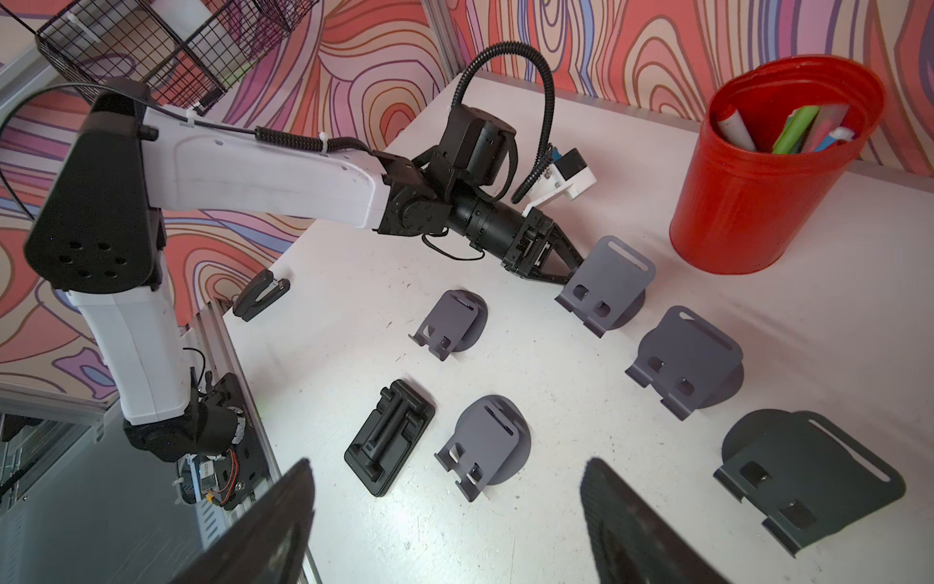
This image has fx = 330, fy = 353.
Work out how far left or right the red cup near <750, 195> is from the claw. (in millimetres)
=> right: 247 mm
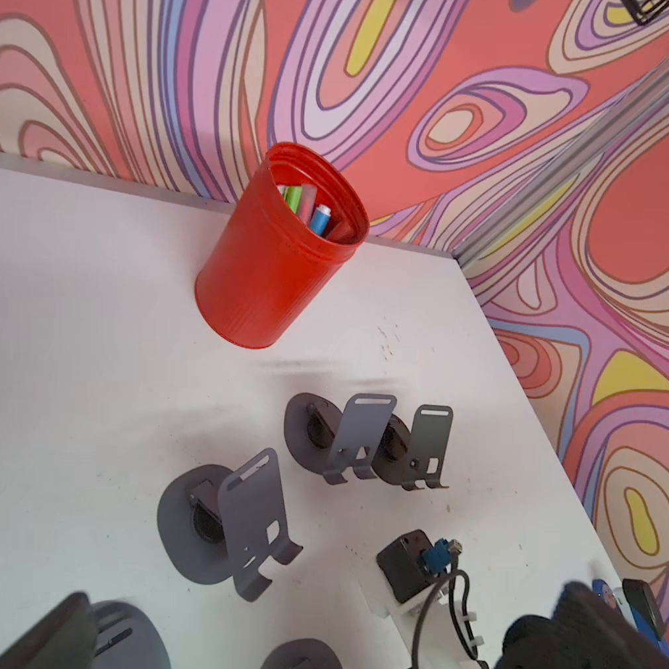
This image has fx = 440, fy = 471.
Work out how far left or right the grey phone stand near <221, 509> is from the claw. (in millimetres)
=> left: 56 mm
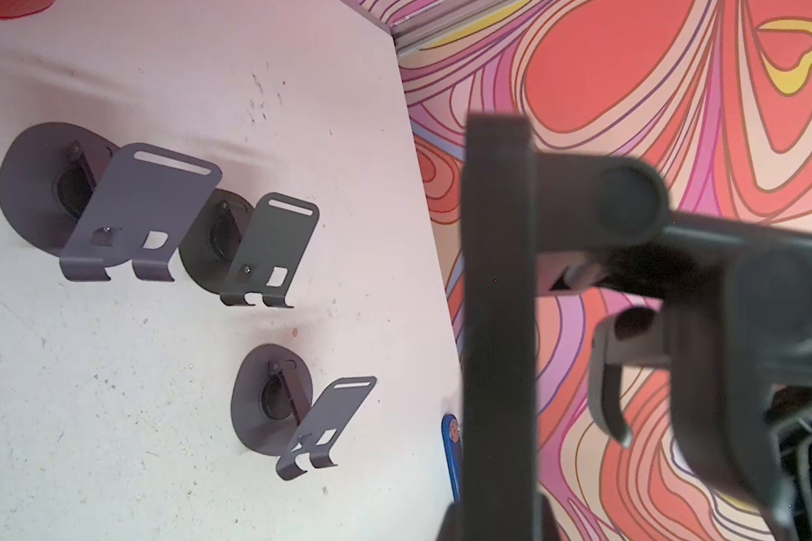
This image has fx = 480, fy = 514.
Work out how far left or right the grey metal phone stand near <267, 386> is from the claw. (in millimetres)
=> left: 172 mm
